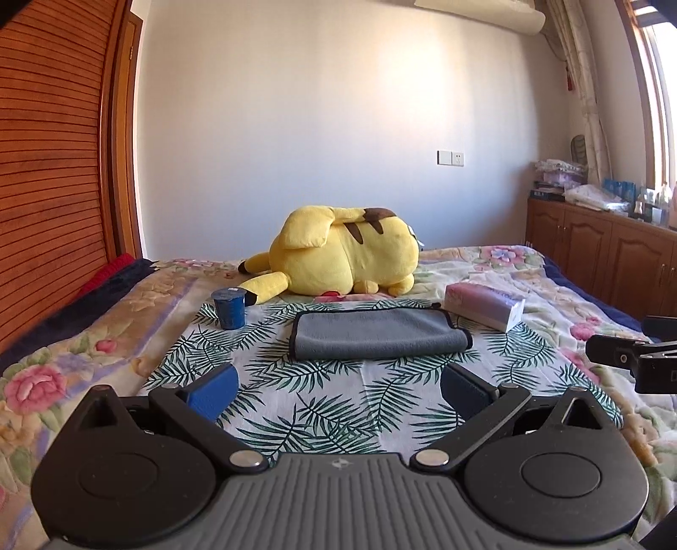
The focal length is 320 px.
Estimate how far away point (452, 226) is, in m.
1.696
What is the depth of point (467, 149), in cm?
154.6
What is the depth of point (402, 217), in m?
1.668
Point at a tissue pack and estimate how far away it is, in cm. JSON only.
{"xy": [485, 307], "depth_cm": 53.3}
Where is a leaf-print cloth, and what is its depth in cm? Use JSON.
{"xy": [312, 406], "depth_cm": 35.1}
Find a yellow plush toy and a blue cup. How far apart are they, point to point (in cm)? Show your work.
Yellow plush toy: pixel (343, 262), depth ≈ 72.3 cm
Blue cup: pixel (229, 307), depth ≈ 51.7 cm
Offset in the image plane ≈ 21.8 cm
Depth offset = 72.3 - 51.7 = 20.6 cm
Distance = √(offset in the image plane² + depth offset²) = √(21.8² + 20.6²) = 30.0 cm
